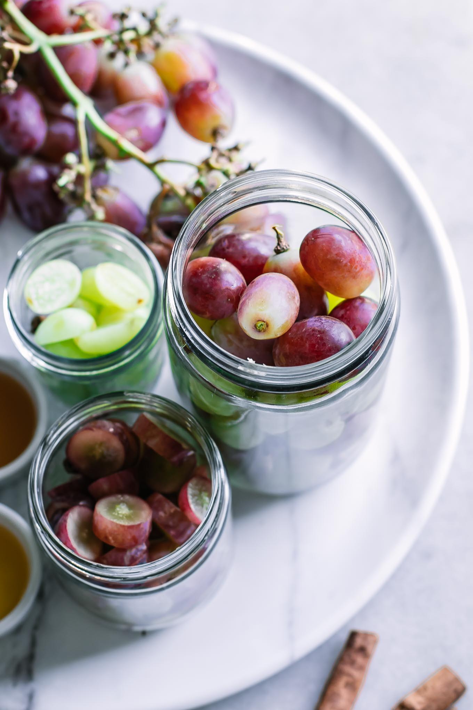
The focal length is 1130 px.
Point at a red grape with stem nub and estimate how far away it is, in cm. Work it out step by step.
Pixel: (298, 278)
Opposite edges: (273, 226), (321, 314)
Size in pixels = √((321 - 273)² + (314 - 226)²) = 100 px
True size ≈ 3.6 cm
Distance = focal length · true size / size in pixels = 1130 · 3.6 / 100 = 40.7 cm
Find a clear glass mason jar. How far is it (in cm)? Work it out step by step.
Pixel: (282, 400)
Opposite edges: (279, 172), (285, 493)
Size in pixels = √((285 - 279)² + (493 - 172)²) = 321 px
True size ≈ 11.5 cm
Distance = focal length · true size / size in pixels = 1130 · 11.5 / 321 = 40.5 cm
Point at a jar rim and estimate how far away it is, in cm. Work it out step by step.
Pixel: (280, 193)
Opposite edges: (261, 389), (297, 174)
Size in pixels = √((297 - 261)² + (389 - 174)²) = 218 px
True size ≈ 7.6 cm
Distance = focal length · true size / size in pixels = 1130 · 7.6 / 218 = 39.4 cm
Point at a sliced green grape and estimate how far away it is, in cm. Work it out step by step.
Pixel: (64, 326)
Opposite edges: (34, 335), (92, 317)
Size in pixels = √((92 - 34)² + (335 - 317)²) = 61 px
True size ≈ 2.4 cm
Distance = focal length · true size / size in pixels = 1130 · 2.4 / 61 = 44.5 cm
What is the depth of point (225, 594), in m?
0.466
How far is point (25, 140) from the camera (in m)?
0.480
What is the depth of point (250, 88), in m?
0.547
